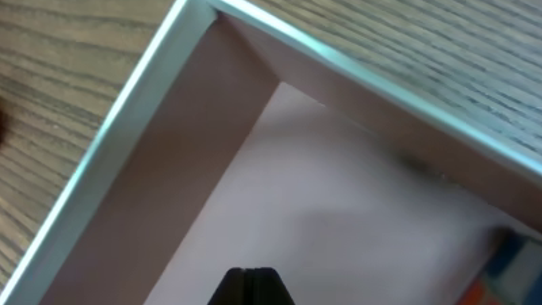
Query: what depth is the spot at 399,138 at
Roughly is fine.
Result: around 150mm
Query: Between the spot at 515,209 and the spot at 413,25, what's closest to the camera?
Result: the spot at 515,209
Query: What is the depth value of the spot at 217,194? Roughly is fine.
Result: around 174mm
